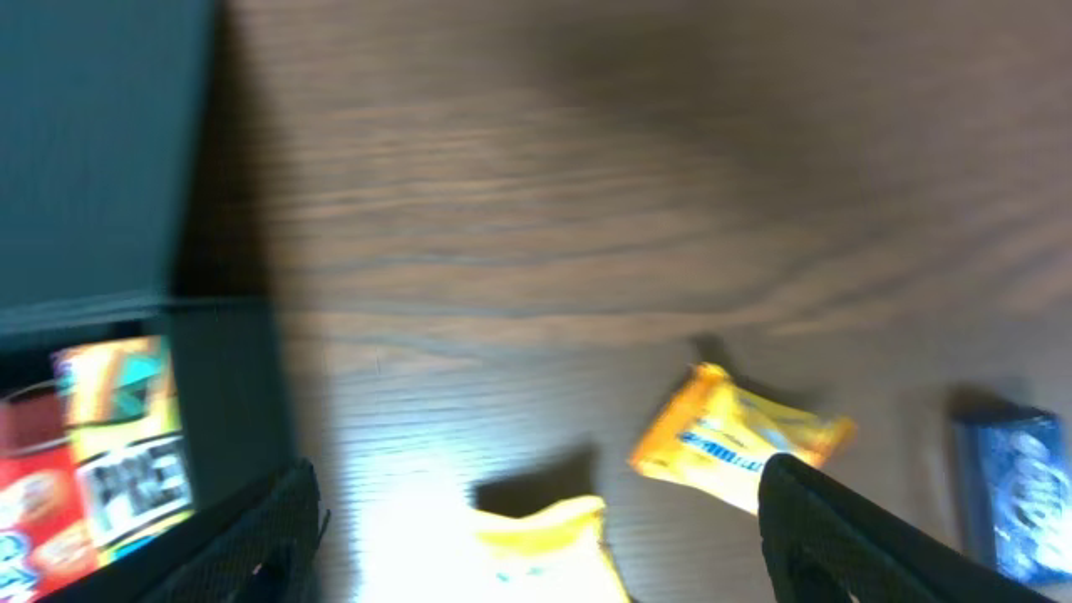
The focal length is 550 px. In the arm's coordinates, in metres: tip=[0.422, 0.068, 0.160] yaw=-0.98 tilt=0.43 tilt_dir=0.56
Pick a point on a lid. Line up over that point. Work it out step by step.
Lid: at (106, 57)
Going straight down, the gripper lands at: (527, 371)
Offset right in the image ≈ -0.179 m
Offset up in the image ≈ 0.137 m
Image right, in the arm's axes = (cos(yaw), sin(yaw)) = (cos(-0.98), sin(-0.98)) = (0.557, -0.830)
Image up, in the arm's axes = (-sin(yaw), cos(yaw)) = (0.830, 0.557)
Move = offset right × image right + offset up × image up = -0.179 × (0.557, -0.830) + 0.137 × (0.830, 0.557) = (0.014, 0.225) m
Goal = tip + move = (0.422, 0.068) + (0.014, 0.225) = (0.436, 0.293) m
Distance to move = √(0.014² + 0.225²) = 0.225 m
Lined up before the move (within 0.02 m)? 0.225 ≥ 0.02, so no
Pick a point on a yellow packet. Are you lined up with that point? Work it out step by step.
Yellow packet: at (721, 429)
Going straight down, the gripper lands at: (527, 371)
Offset right in the image ≈ 0.085 m
Offset up in the image ≈ -0.022 m
Image right, in the arm's axes = (cos(yaw), sin(yaw)) = (cos(-0.98), sin(-0.98)) = (0.557, -0.830)
Image up, in the arm's axes = (-sin(yaw), cos(yaw)) = (0.830, 0.557)
Move = offset right × image right + offset up × image up = 0.085 × (0.557, -0.830) + (-0.022) × (0.830, 0.557) = (0.029, -0.083) m
Goal = tip + move = (0.422, 0.068) + (0.029, -0.083) = (0.451, -0.015) m
Distance to move = √(0.029² + (-0.083)²) = 0.088 m
Lined up (within 0.02 m)? 0.088 ≥ 0.02, so no
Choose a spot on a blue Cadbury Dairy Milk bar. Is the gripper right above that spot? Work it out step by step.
Blue Cadbury Dairy Milk bar: at (1010, 443)
Going straight down, the gripper lands at: (527, 371)
Offset right in the image ≈ 0.221 m
Offset up in the image ≈ -0.030 m
Image right, in the arm's axes = (cos(yaw), sin(yaw)) = (cos(-0.98), sin(-0.98)) = (0.557, -0.830)
Image up, in the arm's axes = (-sin(yaw), cos(yaw)) = (0.830, 0.557)
Move = offset right × image right + offset up × image up = 0.221 × (0.557, -0.830) + (-0.030) × (0.830, 0.557) = (0.098, -0.200) m
Goal = tip + move = (0.422, 0.068) + (0.098, -0.200) = (0.520, -0.132) m
Distance to move = √(0.098² + (-0.200)²) = 0.223 m
Lined up (within 0.02 m)? 0.223 ≥ 0.02, so no
